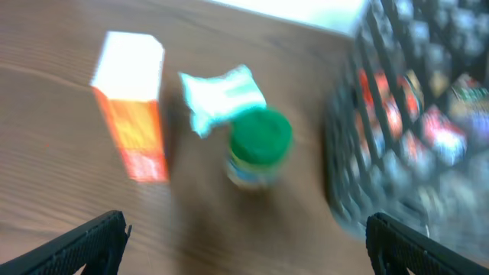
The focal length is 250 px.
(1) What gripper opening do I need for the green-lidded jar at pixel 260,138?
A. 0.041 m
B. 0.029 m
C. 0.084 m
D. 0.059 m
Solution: D.
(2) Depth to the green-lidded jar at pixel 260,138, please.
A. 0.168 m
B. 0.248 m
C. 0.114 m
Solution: B.
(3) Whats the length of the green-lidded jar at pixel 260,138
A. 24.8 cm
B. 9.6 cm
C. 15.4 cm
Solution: B.
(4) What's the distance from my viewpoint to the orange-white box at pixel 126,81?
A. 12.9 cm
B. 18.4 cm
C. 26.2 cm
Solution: B.
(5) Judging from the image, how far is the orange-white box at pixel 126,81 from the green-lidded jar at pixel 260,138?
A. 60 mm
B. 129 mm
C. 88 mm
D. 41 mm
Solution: B.
